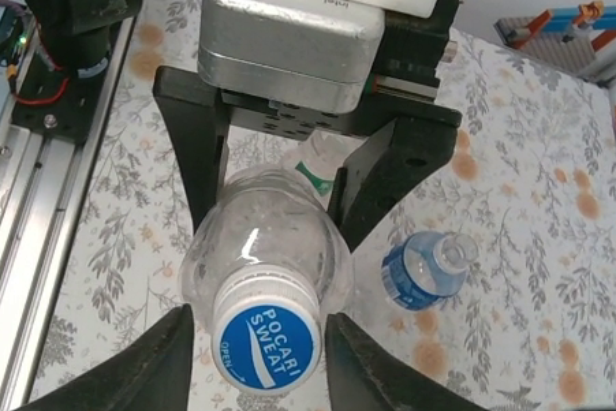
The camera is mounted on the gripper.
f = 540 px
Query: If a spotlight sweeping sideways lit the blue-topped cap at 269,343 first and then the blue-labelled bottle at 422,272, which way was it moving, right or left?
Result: right
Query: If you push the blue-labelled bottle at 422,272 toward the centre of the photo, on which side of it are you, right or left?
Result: right
